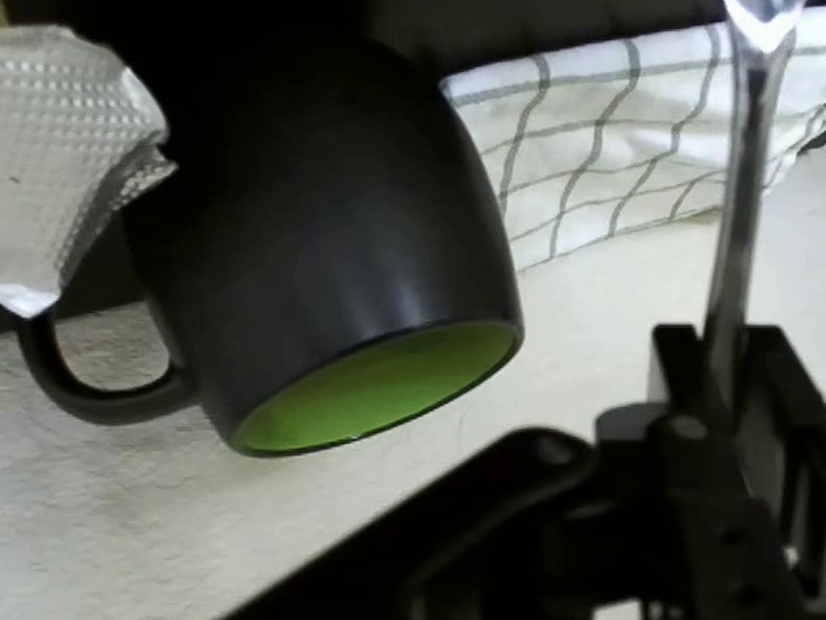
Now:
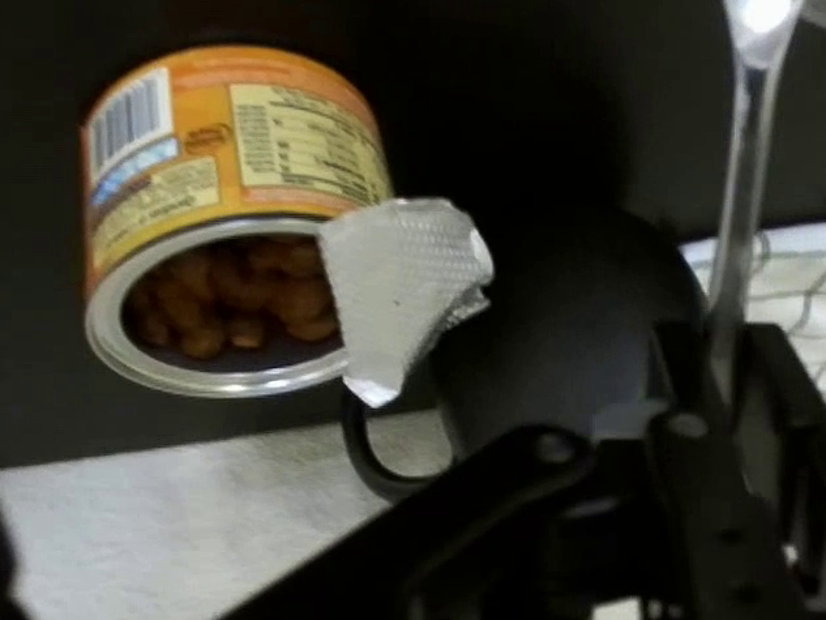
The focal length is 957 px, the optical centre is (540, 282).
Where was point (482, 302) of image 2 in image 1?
[165, 166]
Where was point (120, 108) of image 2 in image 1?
out of view
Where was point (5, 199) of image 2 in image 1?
out of view
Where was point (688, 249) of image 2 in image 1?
[451, 83]
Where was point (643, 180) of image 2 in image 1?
out of view
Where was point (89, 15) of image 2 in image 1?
out of view
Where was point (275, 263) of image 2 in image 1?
out of view
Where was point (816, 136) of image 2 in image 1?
out of view
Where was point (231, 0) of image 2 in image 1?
out of view
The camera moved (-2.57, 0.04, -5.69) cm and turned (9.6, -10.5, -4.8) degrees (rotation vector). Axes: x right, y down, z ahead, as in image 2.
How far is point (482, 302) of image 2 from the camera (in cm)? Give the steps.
Same point in image 1: (165, 166)
Lens distortion: small
Corrected for the turn = (165, 166) rotated by (-9.6, 10.5, 4.8) degrees = (362, 307)
Shift in x = 362 - 482 = -120 px
Pixels from centre = 362 - 540 = -178 px
Depth = (focal length × move right - pixels from centre × move ahead) / shift = (957 × (-2.57) - (-178) × (-5.69)) / (-120) = (-2459.49 - 1012.82) / (-120) = -3472.31 / (-120) = 28.9 cm
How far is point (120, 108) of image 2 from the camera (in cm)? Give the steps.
Same point in image 1: out of view, so can't triangulate
Estimated depth ≈ 24.9 cm
